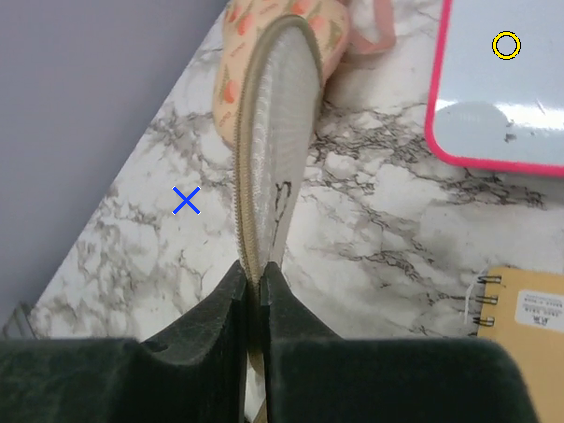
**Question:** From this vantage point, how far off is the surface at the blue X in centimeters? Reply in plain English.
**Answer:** Depth: 48.1 cm.

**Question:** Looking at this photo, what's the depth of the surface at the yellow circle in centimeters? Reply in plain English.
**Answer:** Approximately 23.9 cm.

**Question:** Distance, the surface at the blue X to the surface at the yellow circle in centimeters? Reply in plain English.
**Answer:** About 35.5 cm.

